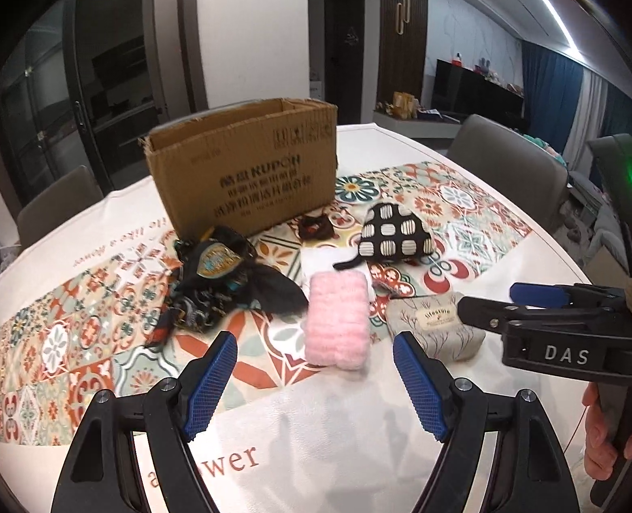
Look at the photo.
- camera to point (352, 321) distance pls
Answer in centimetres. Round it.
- Approximately 19 centimetres.
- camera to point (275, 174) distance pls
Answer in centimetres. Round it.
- Approximately 29 centimetres.
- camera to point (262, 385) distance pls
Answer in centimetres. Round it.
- Approximately 19 centimetres.
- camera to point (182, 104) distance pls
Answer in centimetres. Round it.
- Approximately 111 centimetres.
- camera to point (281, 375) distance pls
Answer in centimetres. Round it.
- Approximately 20 centimetres.
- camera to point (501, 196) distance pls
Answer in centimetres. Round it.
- Approximately 42 centimetres.
